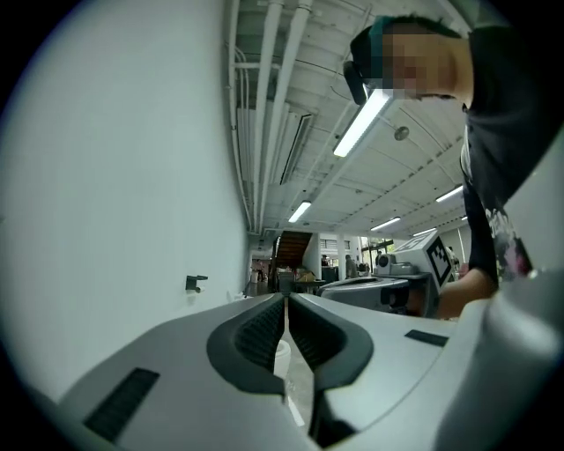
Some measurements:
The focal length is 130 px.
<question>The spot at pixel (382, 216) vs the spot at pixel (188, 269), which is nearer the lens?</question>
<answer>The spot at pixel (188, 269)</answer>
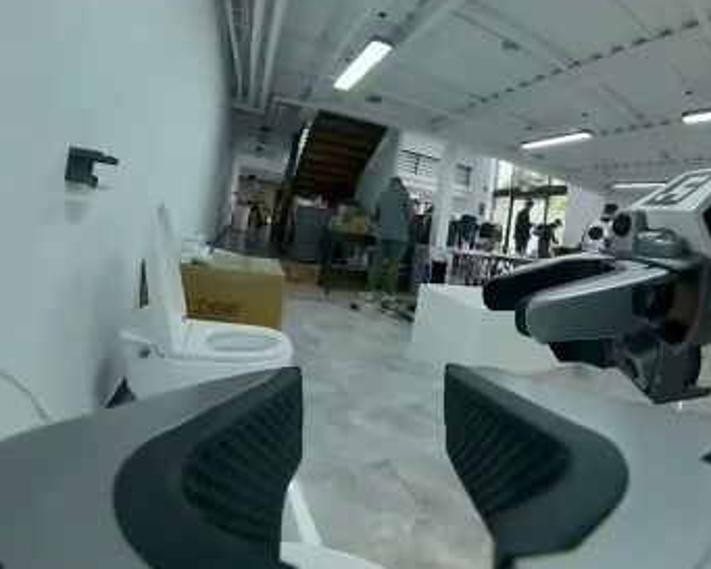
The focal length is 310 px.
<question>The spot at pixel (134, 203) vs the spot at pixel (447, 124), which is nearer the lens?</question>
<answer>The spot at pixel (134, 203)</answer>
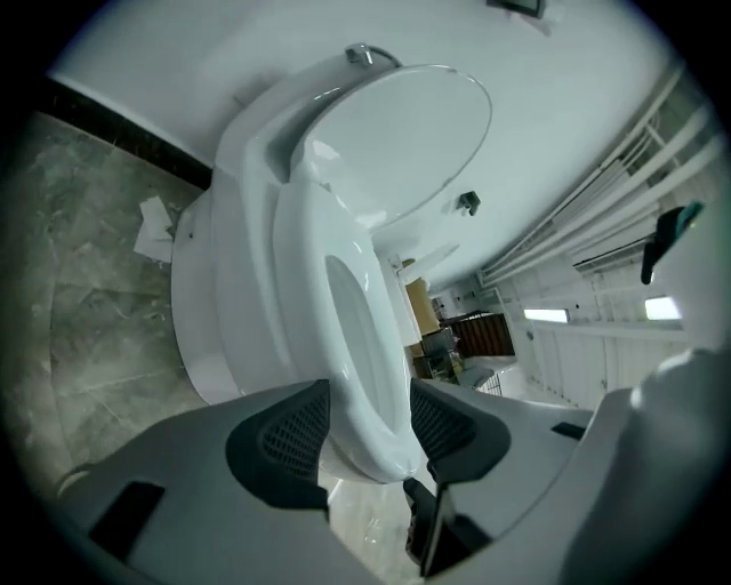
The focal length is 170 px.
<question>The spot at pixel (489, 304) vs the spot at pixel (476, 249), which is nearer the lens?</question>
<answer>The spot at pixel (476, 249)</answer>
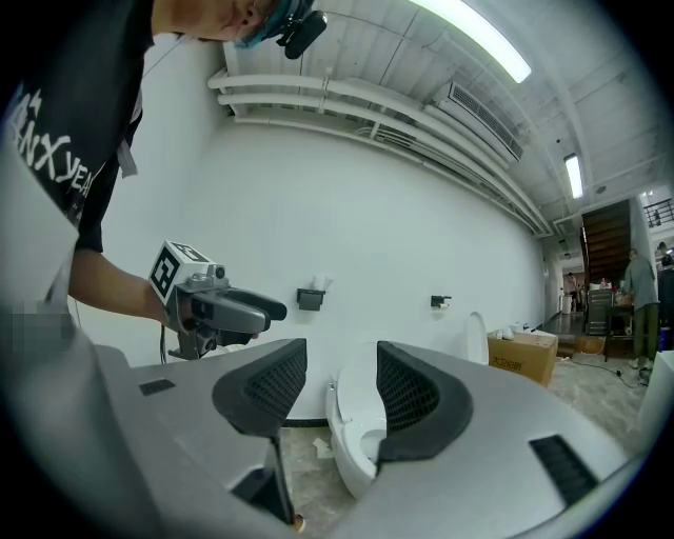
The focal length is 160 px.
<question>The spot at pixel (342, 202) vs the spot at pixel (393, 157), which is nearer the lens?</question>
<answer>The spot at pixel (342, 202)</answer>
